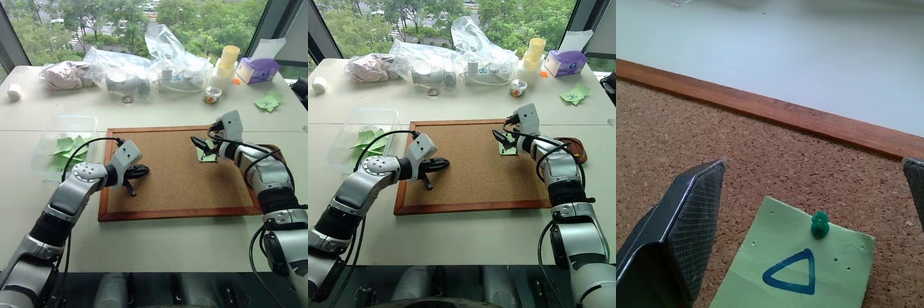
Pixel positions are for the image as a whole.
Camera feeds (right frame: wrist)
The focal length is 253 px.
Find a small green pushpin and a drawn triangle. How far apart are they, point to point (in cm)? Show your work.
Small green pushpin: pixel (819, 225), depth ≈ 11.1 cm
Drawn triangle: pixel (799, 276), depth ≈ 10.4 cm
Difference in the image plane ≈ 2.2 cm
Depth difference = 11.1 - 10.4 = 0.7 cm
Straight-line distance = √(difference in the image plane² + depth difference²) = √(2.2² + 0.7²) = 2.3 cm
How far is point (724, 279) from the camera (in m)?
0.10
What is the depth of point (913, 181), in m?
0.09
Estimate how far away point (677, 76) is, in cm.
18.7
